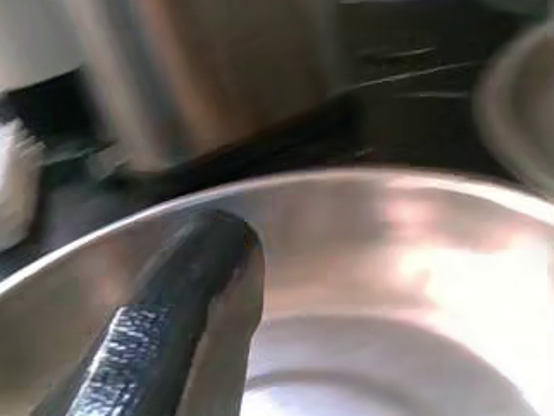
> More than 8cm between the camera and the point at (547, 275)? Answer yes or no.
Yes
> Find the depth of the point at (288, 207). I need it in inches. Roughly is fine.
Somewhere near 8in.
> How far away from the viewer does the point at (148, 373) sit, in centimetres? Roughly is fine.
Somewhere near 6cm.
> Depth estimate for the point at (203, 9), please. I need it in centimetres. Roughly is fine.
About 27cm from the camera.
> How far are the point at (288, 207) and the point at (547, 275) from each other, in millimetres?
77mm
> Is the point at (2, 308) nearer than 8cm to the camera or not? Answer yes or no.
No
